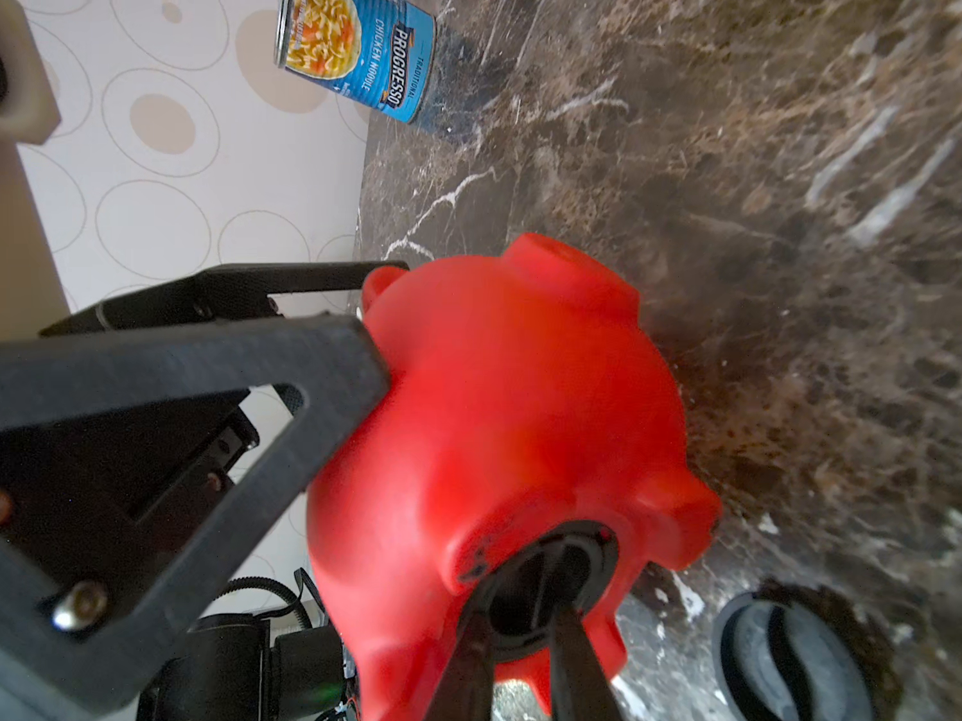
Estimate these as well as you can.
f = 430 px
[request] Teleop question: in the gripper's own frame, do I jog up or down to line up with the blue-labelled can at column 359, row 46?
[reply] In the gripper frame, the vertical direction toward the blue-labelled can at column 359, row 46 is up.
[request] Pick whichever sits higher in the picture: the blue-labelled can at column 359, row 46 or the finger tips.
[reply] The blue-labelled can at column 359, row 46 is higher in the picture.
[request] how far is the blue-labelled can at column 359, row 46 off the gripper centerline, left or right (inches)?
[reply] The side-to-side move that centers the gripper on the blue-labelled can at column 359, row 46 is 5.2 inches to the left.
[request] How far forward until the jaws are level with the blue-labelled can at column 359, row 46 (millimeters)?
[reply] In the pointing direction, the distance still to close between the jaws and the blue-labelled can at column 359, row 46 is 350 millimeters.
